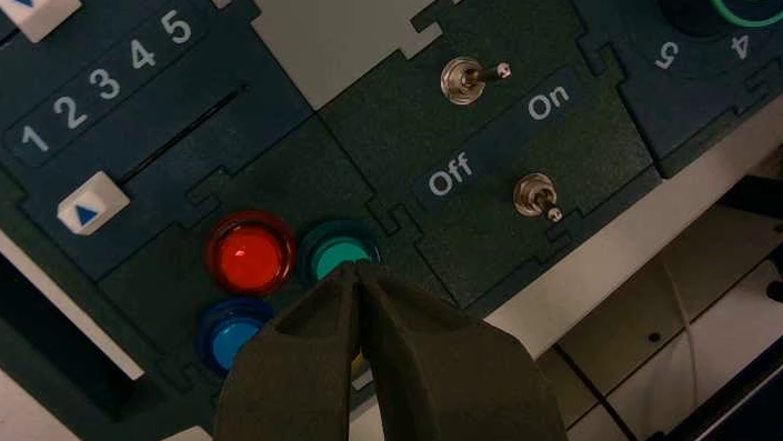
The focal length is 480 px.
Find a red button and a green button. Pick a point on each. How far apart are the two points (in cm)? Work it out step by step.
Red button: at (251, 246), depth ≈ 16.6 cm
Green button: at (343, 249), depth ≈ 17.3 cm
Offset in the image plane ≈ 3.2 cm
Depth offset = 17.3 - 16.6 = 0.7 cm
Distance = sqrt(offset in the image plane^2 + depth offset^2) = sqrt(3.2^2 + 0.7^2) = 3.3 cm
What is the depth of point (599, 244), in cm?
29.0
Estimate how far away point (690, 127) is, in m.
0.190
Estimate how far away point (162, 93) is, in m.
0.159
